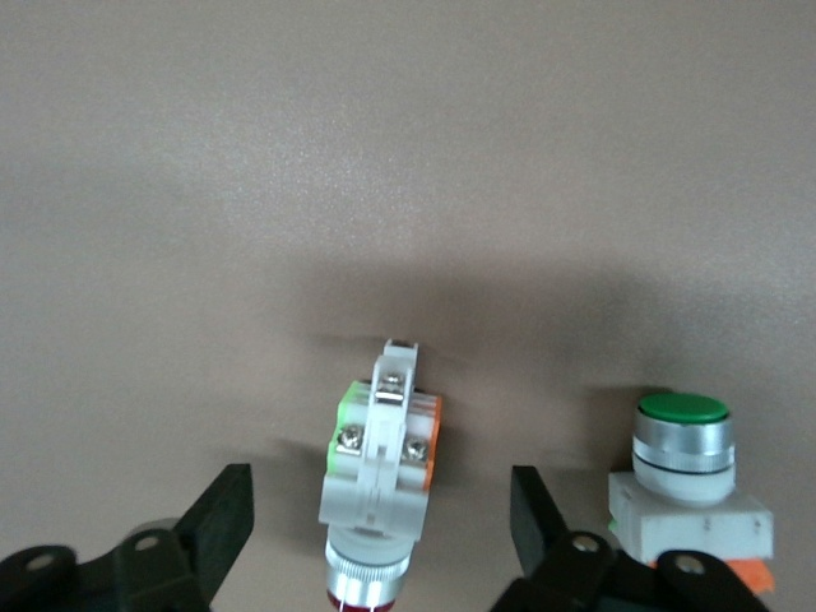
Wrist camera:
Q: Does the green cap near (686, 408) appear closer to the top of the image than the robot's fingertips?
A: Yes.
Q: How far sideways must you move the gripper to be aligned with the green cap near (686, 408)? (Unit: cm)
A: Approximately 9.5 centimetres to the right.
